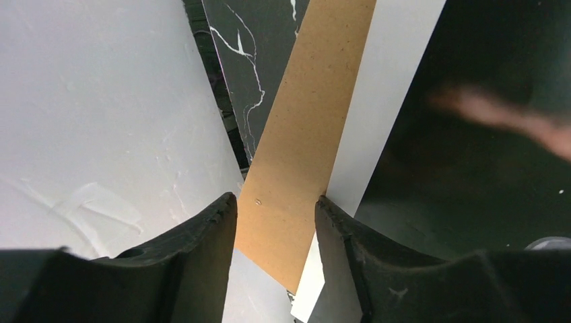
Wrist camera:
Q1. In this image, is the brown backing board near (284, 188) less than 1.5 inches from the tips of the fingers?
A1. Yes.

